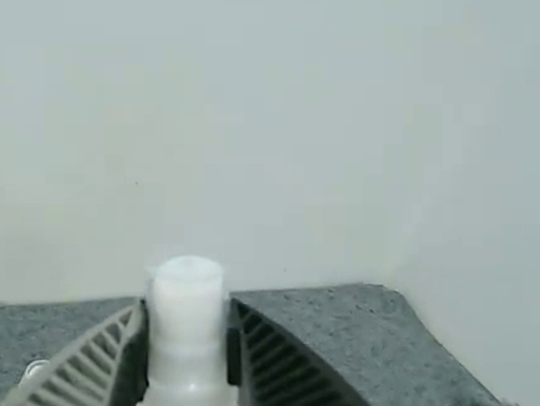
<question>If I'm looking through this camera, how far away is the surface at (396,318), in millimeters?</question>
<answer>726 mm</answer>
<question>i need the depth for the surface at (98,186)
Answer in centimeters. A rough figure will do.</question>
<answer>52 cm</answer>
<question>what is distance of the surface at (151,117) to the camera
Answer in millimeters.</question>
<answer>499 mm</answer>
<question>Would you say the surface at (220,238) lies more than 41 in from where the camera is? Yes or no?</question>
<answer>No</answer>
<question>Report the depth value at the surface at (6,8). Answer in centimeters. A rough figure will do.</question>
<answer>40 cm</answer>
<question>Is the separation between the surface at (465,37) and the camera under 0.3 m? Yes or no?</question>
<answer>No</answer>
